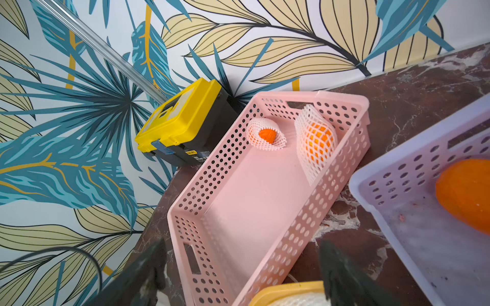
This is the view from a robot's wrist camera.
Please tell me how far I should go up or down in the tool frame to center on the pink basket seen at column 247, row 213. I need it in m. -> Down 0.172m
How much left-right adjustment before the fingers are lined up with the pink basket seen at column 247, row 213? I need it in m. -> Right 0.012m
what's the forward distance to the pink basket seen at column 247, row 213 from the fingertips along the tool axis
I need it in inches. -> 7.7in
